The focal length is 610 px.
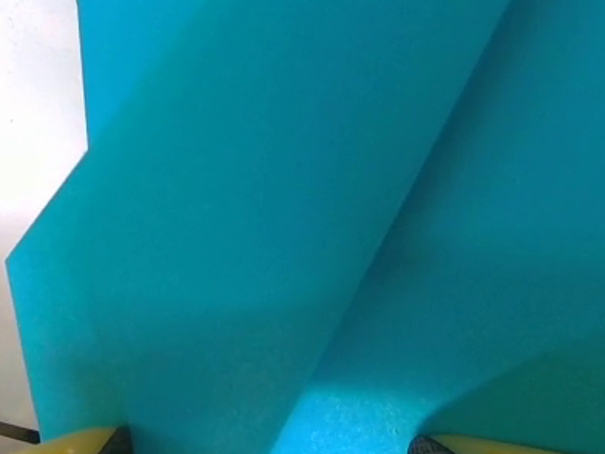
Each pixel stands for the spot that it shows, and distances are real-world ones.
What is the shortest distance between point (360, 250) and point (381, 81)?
2.2cm

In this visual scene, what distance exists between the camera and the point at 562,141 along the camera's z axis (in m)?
0.07

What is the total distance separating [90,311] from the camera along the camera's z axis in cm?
8.8

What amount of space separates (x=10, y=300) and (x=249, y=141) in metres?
0.08

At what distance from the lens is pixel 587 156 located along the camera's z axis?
69mm

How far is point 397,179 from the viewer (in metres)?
0.08

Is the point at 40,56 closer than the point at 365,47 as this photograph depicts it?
No

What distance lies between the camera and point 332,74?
0.239 ft

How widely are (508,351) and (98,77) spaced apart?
72 millimetres

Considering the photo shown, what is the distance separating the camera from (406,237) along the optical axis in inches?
3.08

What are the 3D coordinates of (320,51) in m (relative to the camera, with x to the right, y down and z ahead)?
(0.002, -0.021, 0.073)

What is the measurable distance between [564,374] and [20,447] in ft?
0.40

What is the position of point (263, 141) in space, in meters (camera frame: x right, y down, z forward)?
(-0.005, -0.011, 0.077)

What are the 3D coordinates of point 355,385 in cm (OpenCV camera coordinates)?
(0.7, 2.2, 8.7)

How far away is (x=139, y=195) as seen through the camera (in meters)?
0.08

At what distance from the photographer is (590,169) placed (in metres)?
0.07

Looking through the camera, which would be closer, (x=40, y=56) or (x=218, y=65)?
(x=218, y=65)

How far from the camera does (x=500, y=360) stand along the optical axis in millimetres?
79

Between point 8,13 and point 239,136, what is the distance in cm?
5.5

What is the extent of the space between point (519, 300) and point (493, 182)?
0.01 meters

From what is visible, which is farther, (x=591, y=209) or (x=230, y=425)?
(x=230, y=425)
